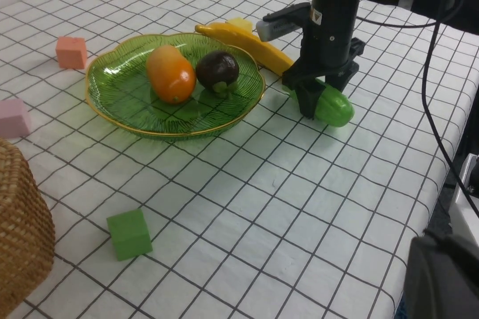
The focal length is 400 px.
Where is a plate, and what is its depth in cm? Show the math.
Pixel: (123, 99)
Edges: (86, 90), (265, 83)
Size in pixels = sqrt((265 - 86)^2 + (90 - 83)^2) = 179 px
Actual size: about 25.3 cm
Distance = focal length * actual size / size in pixels = 400 * 25.3 / 179 = 56.5 cm
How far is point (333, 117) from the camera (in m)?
0.57
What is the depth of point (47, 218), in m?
0.41
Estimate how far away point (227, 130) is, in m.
0.56
